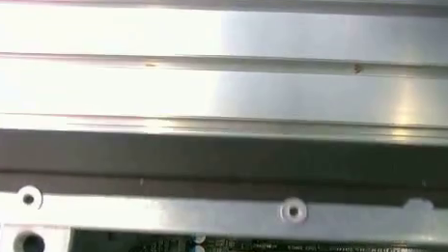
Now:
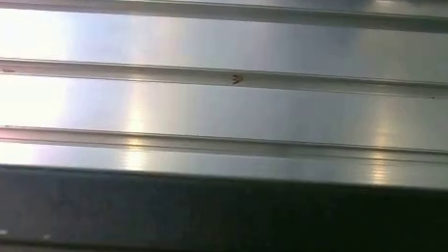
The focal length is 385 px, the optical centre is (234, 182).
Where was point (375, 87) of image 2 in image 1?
out of view
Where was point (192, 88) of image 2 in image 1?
[321, 78]
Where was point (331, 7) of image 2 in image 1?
[446, 0]
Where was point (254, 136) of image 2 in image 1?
[377, 121]
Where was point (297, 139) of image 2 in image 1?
[416, 123]
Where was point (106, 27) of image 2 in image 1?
[241, 23]
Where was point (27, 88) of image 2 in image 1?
[173, 80]
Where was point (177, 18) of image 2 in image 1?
[305, 14]
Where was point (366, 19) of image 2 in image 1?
out of view
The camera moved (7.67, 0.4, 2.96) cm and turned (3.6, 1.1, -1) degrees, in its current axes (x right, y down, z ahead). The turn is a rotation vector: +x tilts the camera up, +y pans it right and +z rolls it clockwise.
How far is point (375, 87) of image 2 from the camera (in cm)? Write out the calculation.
Match in image 1: out of view, so can't triangulate
Estimated depth ≈ 22.3 cm
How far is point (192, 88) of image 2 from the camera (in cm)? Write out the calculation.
Match in image 1: (321, 78)
Lens distortion: small
Without the rotation = (321, 78) rotated by (-3.6, -1.1, 1) degrees = (314, 105)
Parallax in x = 314 - 192 = 122 px
Pixels from centre = 314 - 234 = 80 px
Depth = (focal length * move right - pixels from centre * move ahead) / parallax = (385 * 7.67 - 80 * 2.96) / 122 = (2952.95 - 236.8) / 122 = 2716.15 / 122 = 22.3 cm
